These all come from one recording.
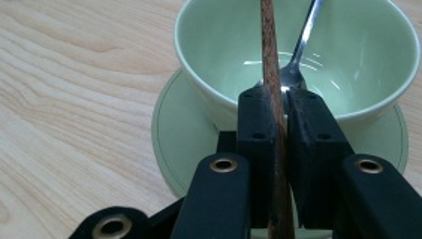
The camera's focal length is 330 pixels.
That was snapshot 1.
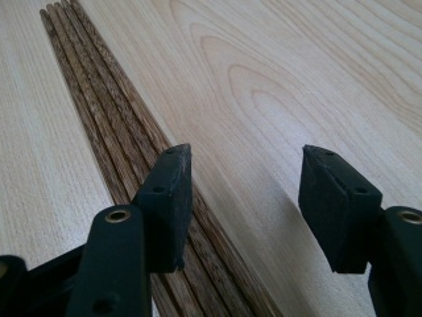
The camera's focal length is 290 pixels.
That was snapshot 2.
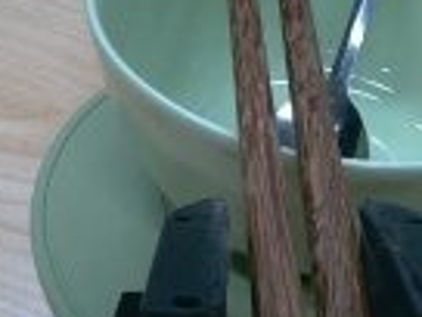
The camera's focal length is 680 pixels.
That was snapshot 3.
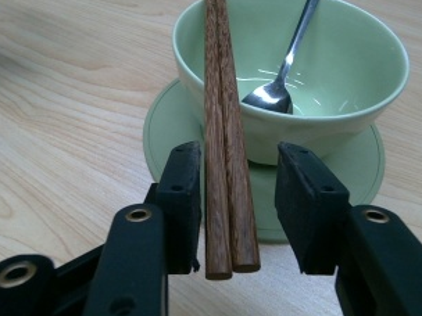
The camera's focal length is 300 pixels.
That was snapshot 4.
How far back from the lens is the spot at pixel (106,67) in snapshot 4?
Approximately 25.0 cm.
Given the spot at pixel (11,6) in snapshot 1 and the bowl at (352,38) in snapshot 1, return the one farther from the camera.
The farther one is the spot at pixel (11,6) in snapshot 1.
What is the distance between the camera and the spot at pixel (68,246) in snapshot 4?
I'd estimate 15.6 cm.
